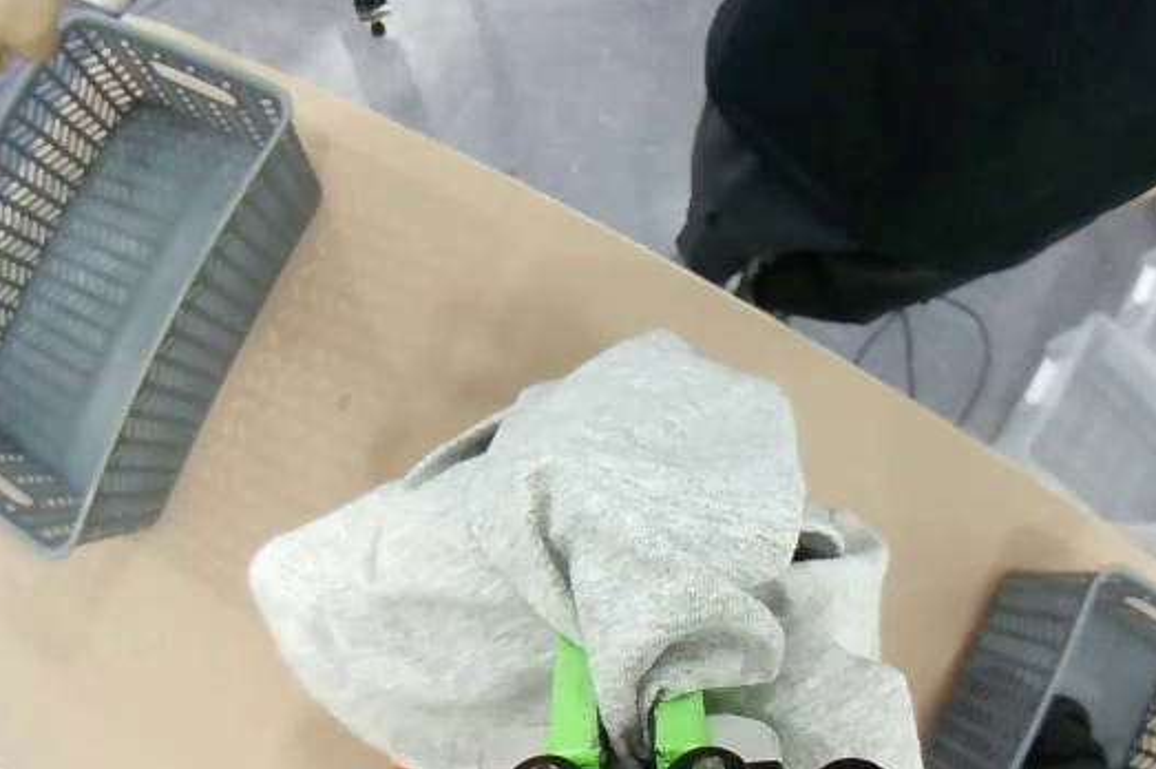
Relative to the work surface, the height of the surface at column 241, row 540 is 0.0 cm.
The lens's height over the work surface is 53.6 cm.
